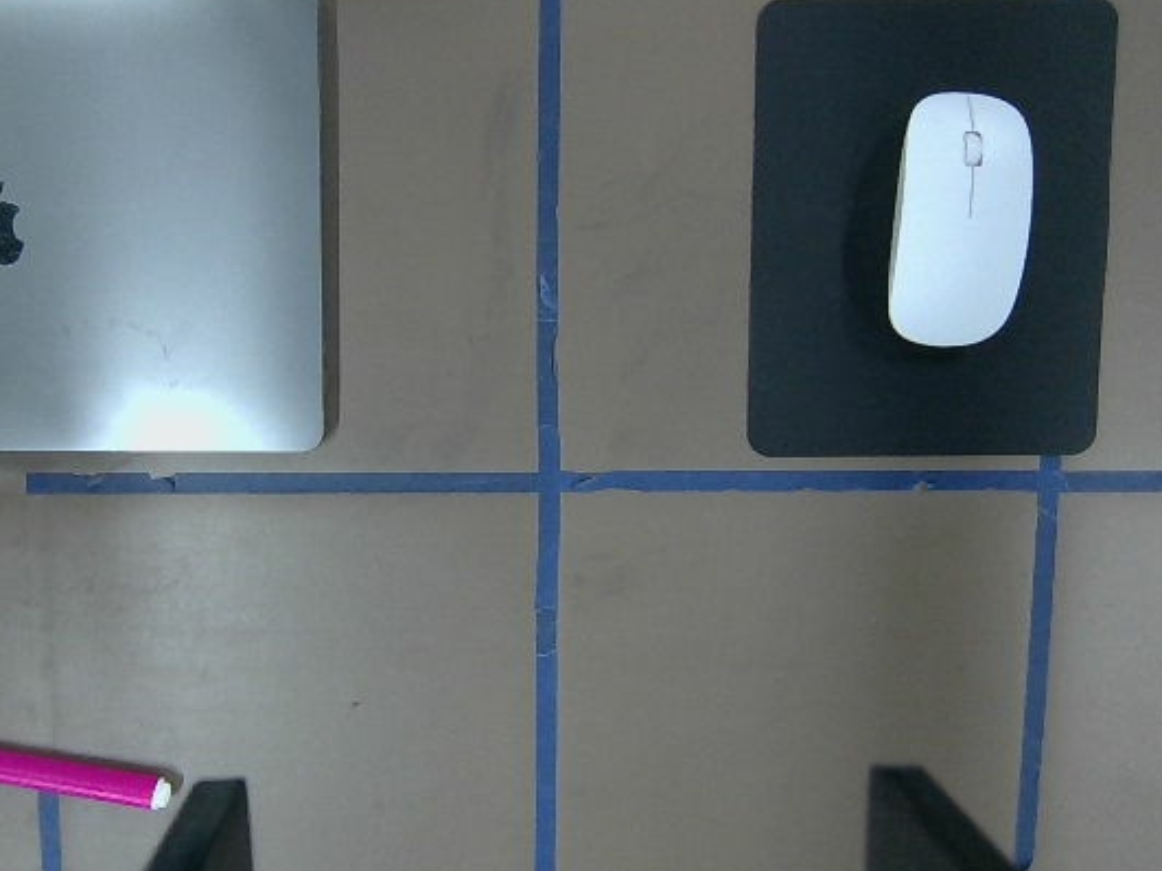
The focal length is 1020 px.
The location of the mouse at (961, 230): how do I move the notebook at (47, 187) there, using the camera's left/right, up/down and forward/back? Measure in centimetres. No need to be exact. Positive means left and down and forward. -40, 2, -2
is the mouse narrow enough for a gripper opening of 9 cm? yes
